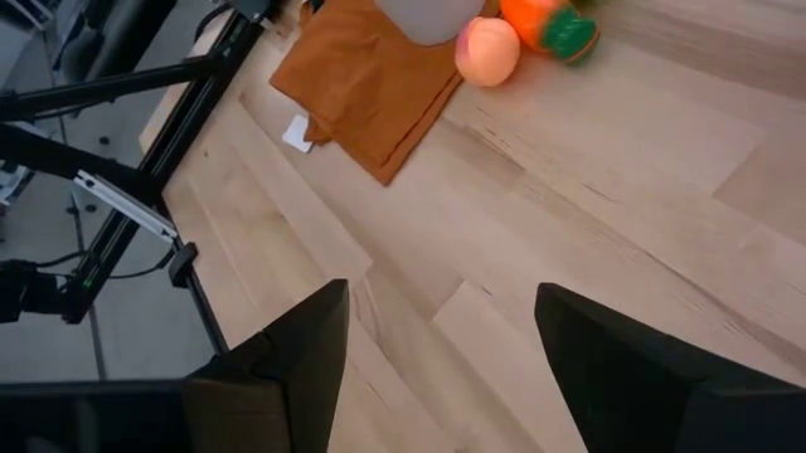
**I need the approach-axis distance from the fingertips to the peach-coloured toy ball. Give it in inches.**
About 9.4 in.

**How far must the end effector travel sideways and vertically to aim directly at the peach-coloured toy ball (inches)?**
2.2 in right and 3.1 in up, then it's aligned.

